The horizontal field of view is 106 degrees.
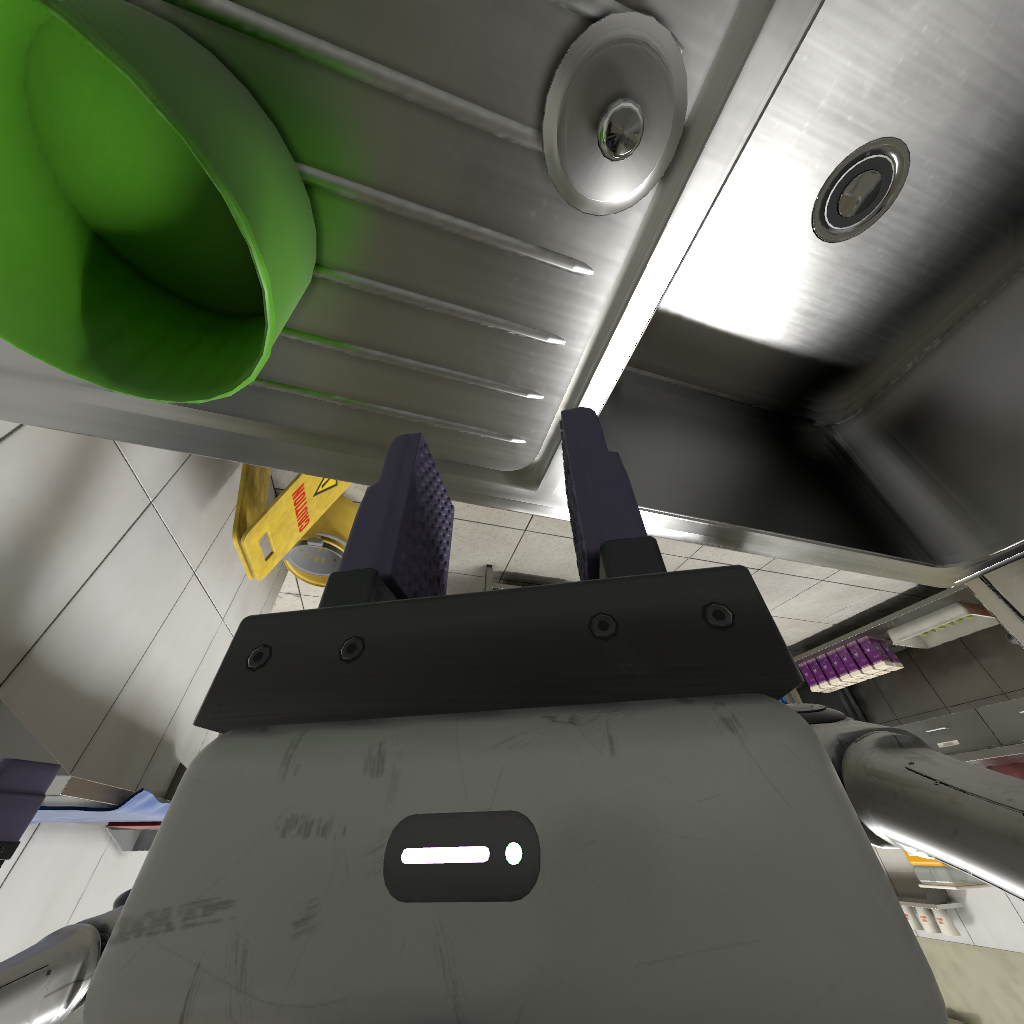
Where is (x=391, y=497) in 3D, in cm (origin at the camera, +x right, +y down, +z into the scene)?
(-3.2, -0.4, 10.0)

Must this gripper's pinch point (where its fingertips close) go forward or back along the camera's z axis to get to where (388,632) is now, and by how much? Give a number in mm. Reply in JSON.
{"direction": "back", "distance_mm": 63}

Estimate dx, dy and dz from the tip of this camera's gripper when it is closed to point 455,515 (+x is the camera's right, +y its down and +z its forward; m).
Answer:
(-0.259, 0.032, 1.636)

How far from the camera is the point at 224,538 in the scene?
1273mm

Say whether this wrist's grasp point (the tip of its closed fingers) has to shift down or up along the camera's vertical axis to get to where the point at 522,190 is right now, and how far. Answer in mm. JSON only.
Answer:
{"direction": "up", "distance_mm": 156}

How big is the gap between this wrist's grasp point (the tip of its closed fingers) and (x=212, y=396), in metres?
0.168

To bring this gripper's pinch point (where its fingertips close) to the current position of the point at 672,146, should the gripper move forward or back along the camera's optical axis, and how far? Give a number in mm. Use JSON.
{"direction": "forward", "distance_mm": 55}

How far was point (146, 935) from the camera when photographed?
0.046m

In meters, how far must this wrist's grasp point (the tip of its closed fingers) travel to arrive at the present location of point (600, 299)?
0.177

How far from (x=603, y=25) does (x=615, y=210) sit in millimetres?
64

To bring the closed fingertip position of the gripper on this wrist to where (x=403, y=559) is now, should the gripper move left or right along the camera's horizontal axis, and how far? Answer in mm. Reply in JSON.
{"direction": "left", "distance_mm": 22}

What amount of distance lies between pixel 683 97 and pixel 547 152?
64 millimetres

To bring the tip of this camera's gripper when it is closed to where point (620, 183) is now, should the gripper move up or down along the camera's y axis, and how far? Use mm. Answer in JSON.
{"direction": "up", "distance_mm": 152}

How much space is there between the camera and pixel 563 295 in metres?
0.242

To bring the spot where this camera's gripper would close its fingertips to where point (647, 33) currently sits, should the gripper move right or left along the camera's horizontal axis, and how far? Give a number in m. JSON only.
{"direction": "right", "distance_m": 0.060}

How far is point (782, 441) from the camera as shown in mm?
580

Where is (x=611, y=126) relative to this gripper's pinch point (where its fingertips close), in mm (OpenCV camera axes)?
(47, -152, 35)

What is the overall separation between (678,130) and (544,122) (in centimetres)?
6.4

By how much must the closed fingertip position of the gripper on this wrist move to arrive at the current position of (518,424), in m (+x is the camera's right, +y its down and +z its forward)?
(0.009, -0.057, 0.186)

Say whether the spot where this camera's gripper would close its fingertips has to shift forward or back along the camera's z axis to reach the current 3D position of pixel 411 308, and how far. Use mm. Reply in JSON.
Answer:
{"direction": "forward", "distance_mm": 116}
